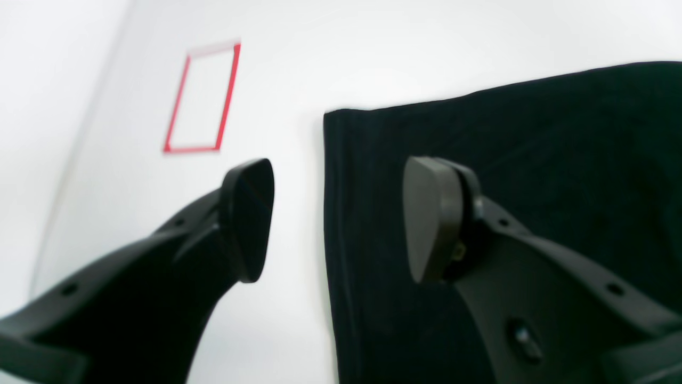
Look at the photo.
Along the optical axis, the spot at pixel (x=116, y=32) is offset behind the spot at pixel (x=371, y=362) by 235 mm.
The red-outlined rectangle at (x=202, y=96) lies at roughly 368 mm from the camera.
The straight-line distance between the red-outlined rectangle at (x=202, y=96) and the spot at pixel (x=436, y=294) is 355 mm.
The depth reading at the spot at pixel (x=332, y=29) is 344 mm.
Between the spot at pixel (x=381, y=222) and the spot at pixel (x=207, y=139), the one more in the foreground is the spot at pixel (x=381, y=222).
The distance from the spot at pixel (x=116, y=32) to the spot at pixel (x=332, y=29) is 369 mm.
